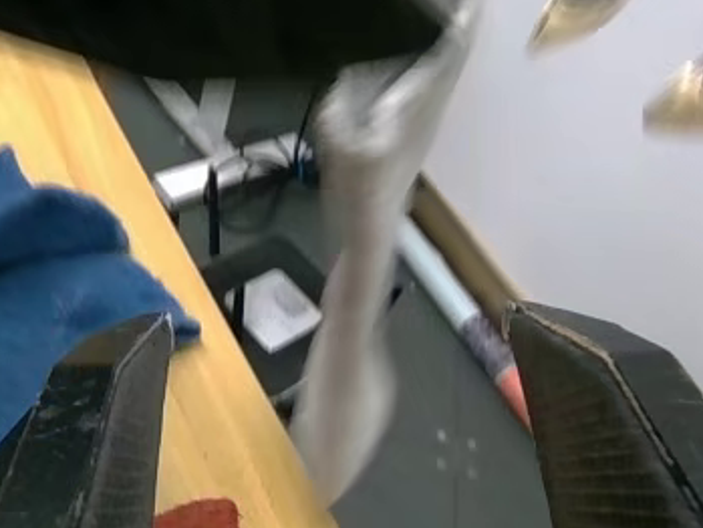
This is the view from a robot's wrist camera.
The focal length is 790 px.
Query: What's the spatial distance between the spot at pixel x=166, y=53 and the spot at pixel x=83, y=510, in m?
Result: 0.053
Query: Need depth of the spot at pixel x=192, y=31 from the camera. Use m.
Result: 0.086
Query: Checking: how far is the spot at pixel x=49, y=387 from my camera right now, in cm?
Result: 7.3
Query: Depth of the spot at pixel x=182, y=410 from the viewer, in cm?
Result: 28.2
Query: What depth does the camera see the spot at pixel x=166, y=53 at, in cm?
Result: 9.0
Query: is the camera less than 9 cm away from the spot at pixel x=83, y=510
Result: Yes.
